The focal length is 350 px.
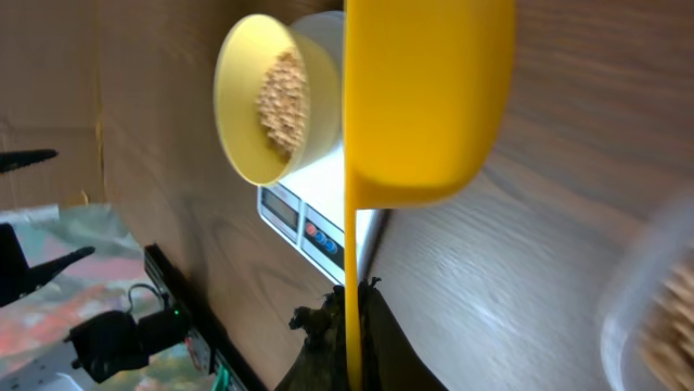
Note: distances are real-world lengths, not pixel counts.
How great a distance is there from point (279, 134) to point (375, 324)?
9.53 inches

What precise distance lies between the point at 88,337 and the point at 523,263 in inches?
22.35

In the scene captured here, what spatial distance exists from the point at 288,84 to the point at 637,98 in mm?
218

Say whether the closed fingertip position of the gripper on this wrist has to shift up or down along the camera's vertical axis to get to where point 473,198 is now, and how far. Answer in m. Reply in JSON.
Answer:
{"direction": "up", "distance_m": 0.032}

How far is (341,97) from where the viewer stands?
0.246 metres

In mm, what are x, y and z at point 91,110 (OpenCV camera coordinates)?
(-612, -202, 847)

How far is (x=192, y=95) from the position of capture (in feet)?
1.637

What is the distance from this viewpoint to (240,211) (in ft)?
1.493

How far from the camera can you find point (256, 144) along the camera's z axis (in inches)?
11.81

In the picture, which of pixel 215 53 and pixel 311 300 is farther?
pixel 215 53

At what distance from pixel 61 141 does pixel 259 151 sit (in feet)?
2.669

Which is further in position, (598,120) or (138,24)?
(138,24)

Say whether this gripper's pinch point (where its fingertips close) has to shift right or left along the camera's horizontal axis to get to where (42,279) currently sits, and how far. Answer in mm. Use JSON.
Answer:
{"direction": "left", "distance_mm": 272}

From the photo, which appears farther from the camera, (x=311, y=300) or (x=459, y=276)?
(x=311, y=300)

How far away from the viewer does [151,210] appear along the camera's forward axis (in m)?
0.695

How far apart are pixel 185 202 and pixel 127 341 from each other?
0.722 ft

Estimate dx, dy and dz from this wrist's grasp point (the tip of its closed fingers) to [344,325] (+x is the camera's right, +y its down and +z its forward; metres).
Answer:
(0.000, -0.006, -0.017)

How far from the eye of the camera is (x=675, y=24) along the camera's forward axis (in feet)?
0.525

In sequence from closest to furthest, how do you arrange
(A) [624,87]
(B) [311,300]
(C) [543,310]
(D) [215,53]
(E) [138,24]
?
(A) [624,87], (C) [543,310], (B) [311,300], (D) [215,53], (E) [138,24]

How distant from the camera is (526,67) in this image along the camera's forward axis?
0.204 m

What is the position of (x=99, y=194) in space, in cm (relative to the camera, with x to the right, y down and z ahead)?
(-66.4, 0.4, 94.8)

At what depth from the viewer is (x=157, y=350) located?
0.546 metres

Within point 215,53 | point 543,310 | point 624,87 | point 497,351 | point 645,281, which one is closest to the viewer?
point 645,281

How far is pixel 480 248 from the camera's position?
0.784 feet

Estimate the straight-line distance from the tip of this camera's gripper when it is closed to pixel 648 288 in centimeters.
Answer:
12.1

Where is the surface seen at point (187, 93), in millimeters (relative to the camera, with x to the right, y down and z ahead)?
(-228, -145, 509)

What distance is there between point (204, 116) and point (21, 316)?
0.919 metres
